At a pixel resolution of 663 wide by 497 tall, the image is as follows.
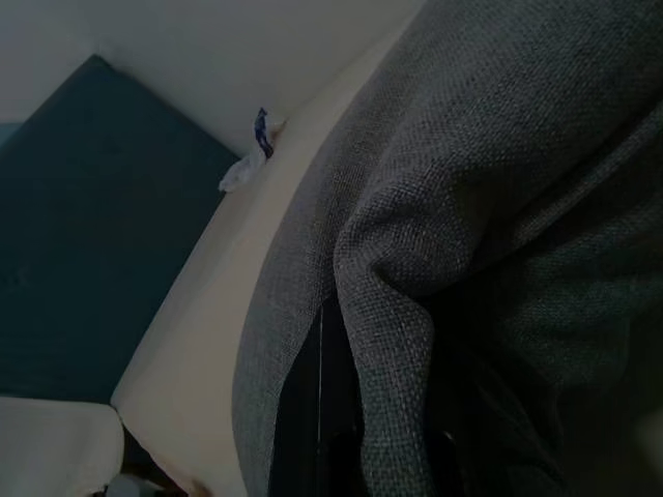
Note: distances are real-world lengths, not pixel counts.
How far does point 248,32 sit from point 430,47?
3.046 ft

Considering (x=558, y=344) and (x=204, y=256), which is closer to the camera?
(x=558, y=344)

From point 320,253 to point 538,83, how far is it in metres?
0.062

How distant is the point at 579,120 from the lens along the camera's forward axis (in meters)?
0.070

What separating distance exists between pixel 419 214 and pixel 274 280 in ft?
0.220

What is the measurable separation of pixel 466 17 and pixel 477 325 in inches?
2.63

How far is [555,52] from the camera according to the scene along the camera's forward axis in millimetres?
70

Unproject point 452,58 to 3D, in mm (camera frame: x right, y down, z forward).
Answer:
(25, -38, 86)

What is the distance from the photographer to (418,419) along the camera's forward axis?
62 millimetres

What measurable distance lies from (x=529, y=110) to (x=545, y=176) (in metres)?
0.012

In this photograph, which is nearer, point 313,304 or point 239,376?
point 313,304

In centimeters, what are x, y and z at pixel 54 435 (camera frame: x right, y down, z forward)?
(-57.6, 39.8, 87.0)

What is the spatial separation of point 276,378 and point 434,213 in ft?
0.219

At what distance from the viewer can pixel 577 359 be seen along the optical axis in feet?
0.308

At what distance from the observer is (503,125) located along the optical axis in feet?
0.230

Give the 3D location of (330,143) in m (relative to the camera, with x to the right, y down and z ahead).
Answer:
(0.000, -0.032, 0.133)

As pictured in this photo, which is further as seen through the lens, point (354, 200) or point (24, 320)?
point (24, 320)

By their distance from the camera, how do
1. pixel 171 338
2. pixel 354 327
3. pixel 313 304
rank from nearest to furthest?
pixel 354 327
pixel 313 304
pixel 171 338

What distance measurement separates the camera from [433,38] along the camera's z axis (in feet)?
0.339

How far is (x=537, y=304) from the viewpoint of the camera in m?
0.091

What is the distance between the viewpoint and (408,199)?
73 millimetres

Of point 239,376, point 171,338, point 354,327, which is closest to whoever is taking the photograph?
point 354,327

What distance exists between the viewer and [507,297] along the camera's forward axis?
0.302 feet
